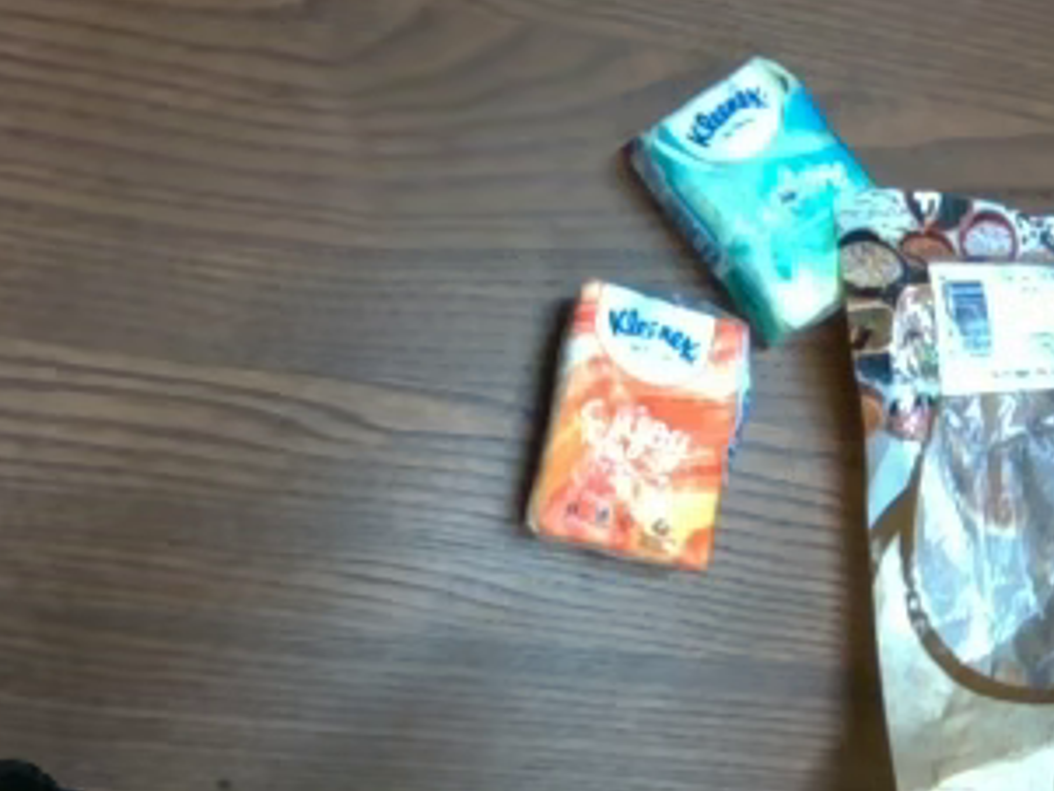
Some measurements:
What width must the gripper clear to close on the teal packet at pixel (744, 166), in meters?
About 0.054m
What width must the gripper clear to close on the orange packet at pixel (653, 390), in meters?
About 0.053m
